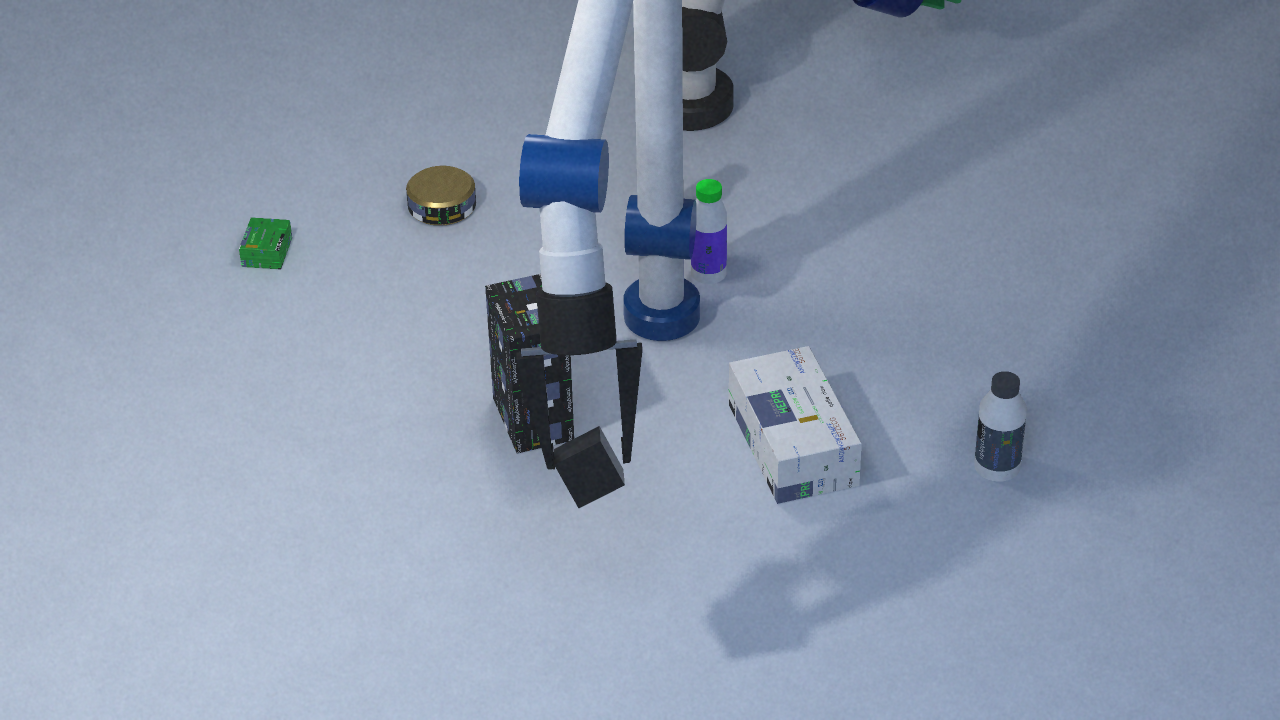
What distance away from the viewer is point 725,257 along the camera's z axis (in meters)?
3.086

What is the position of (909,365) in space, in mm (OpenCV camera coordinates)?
(310, 6, 2978)

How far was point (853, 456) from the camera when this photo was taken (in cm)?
279.5

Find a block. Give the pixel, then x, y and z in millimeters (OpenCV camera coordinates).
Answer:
(589, 467), at (-49, 103, 2489)

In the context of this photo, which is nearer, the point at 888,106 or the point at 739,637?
the point at 739,637

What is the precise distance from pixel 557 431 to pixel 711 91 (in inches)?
25.75

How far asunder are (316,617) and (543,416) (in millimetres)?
381

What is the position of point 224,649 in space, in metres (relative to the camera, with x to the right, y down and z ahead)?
(-0.426, 0.297, 2.659)

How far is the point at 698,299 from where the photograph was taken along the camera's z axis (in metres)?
3.023

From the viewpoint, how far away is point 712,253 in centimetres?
306.6

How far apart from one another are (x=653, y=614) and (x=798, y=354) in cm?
38.0

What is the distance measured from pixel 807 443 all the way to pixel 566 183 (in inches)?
20.54

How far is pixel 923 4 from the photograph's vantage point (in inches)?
129.37

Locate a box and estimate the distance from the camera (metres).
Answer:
(794, 424), 2.809 metres

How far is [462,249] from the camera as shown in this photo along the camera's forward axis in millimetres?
3154

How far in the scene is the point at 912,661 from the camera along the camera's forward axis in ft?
8.632

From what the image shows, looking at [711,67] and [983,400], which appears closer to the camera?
[983,400]

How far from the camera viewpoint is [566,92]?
244.5 centimetres
